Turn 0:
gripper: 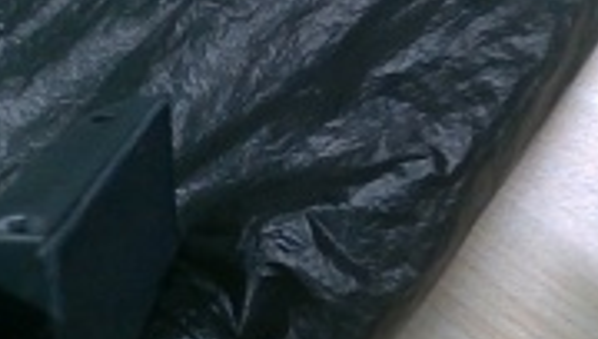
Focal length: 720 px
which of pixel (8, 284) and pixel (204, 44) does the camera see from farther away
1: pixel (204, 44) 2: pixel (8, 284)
1

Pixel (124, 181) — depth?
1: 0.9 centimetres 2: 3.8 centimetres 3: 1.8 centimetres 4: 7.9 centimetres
4

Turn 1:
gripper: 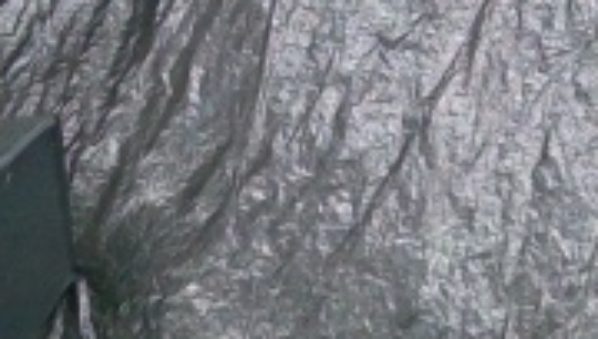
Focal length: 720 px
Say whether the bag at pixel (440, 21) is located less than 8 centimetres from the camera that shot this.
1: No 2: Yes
1

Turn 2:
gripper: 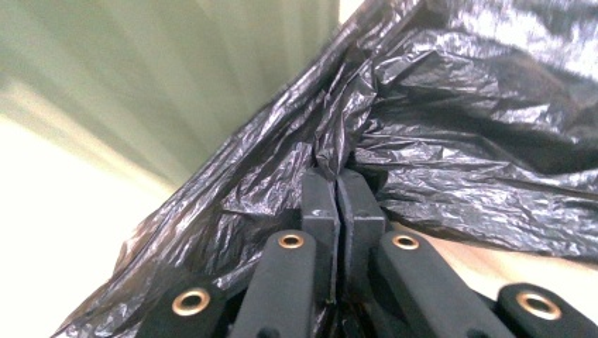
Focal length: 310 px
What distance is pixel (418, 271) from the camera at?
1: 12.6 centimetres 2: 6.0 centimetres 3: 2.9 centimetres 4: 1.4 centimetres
2

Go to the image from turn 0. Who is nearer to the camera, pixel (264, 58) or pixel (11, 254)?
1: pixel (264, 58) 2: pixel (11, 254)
2

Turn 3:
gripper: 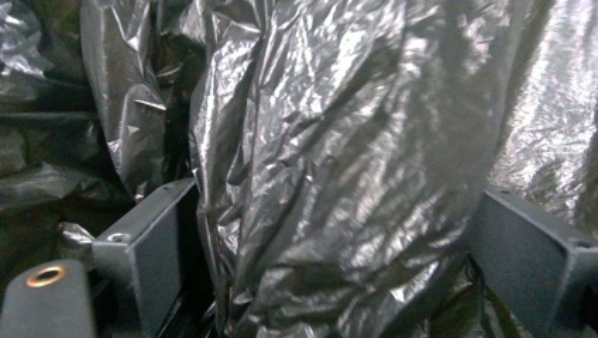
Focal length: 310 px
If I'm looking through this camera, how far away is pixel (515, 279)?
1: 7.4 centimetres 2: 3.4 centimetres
1

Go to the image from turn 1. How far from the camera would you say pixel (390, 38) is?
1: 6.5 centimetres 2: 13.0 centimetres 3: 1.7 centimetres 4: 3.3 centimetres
2

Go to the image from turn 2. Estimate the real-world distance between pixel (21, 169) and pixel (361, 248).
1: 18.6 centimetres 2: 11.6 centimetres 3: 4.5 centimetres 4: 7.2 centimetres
1

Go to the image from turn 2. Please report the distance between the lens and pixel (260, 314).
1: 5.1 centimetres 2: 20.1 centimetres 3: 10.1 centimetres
1

